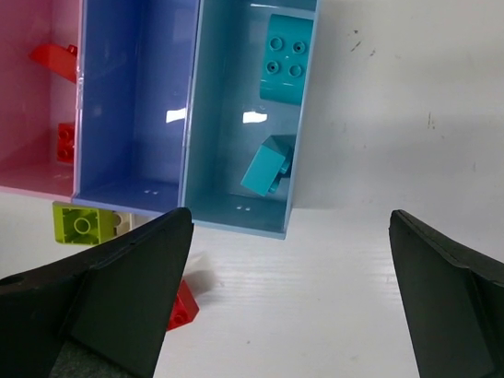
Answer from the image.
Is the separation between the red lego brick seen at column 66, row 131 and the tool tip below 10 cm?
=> nope
